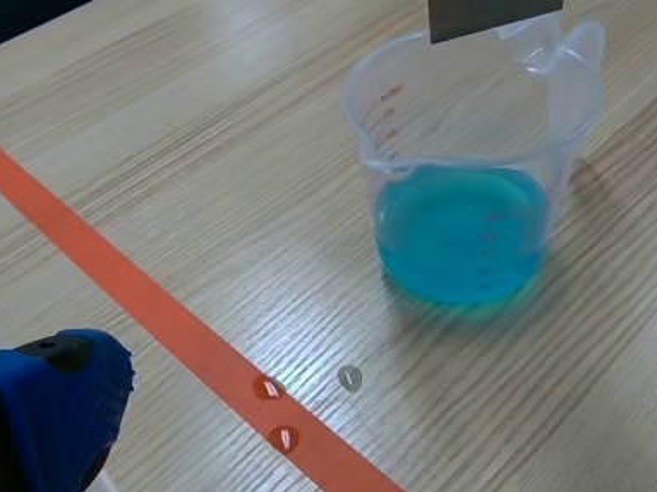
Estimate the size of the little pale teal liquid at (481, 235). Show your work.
True size ≈ 6.7 cm
Endpoints: (376, 231), (544, 238)
Size in the image = sqrt((544 - 376)^2 + (238 - 231)^2) = 168 px
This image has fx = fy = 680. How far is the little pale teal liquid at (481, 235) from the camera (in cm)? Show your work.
Distance from the camera = focal length * true size / size in the image = 680 * 6.7 / 168 = 27.1 cm
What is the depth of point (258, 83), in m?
0.423
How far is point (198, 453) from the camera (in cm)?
26.0
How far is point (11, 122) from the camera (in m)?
0.423
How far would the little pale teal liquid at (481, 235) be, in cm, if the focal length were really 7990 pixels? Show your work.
Distance from the camera = focal length * true size / size in the image = 7990 * 6.7 / 168 = 318.6 cm
